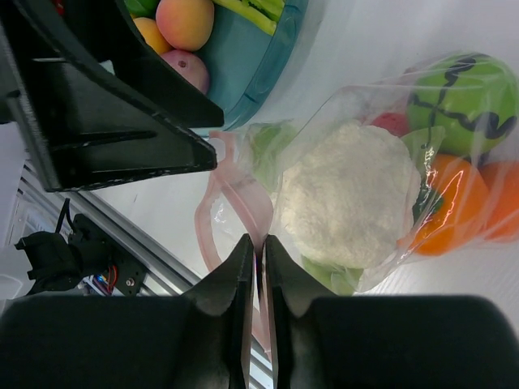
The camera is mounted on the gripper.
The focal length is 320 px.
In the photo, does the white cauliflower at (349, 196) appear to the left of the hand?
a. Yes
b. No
b
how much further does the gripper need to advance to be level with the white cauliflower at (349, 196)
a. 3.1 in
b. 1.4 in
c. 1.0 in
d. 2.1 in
d
